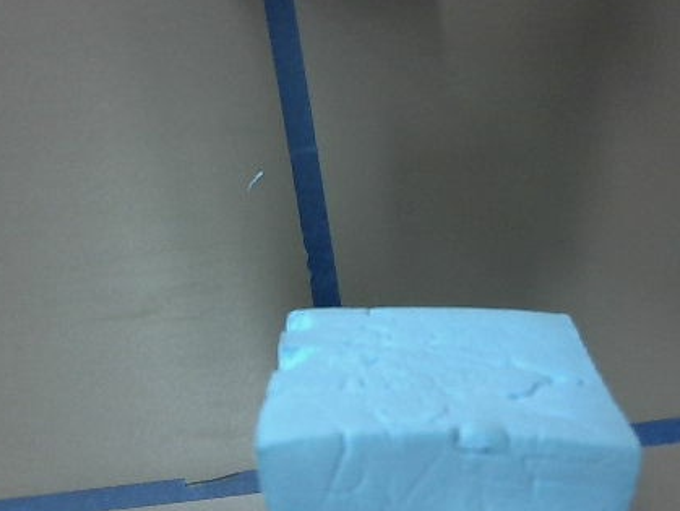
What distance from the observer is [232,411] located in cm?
28.4

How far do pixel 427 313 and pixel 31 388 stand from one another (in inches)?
7.49

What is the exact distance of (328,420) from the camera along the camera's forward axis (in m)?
0.123

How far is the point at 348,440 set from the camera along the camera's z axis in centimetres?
12.0

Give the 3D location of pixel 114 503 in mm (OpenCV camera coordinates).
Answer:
(-87, 96, 296)

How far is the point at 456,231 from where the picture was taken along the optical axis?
0.264 metres

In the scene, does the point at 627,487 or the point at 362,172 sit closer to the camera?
the point at 627,487

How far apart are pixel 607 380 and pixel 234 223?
0.147 m

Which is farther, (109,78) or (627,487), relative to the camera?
(109,78)

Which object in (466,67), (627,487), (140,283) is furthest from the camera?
(140,283)

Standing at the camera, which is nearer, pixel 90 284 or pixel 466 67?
pixel 466 67

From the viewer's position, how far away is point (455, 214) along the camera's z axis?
263 mm

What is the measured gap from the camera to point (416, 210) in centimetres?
26.3

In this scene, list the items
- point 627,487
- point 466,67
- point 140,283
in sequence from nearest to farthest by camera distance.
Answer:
point 627,487
point 466,67
point 140,283

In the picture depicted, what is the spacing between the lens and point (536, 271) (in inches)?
10.46

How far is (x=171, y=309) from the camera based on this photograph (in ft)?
0.908

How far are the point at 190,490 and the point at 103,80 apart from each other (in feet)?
0.510

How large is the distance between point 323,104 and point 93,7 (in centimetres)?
8.3

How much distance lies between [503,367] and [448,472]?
0.083 ft

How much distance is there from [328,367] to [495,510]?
3.8cm

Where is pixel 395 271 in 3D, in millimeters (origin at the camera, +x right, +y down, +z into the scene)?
(20, 6, 269)

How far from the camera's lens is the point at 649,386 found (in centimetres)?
27.3

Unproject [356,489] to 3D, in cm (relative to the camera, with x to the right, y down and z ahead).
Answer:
(0.3, 3.7, 12.1)
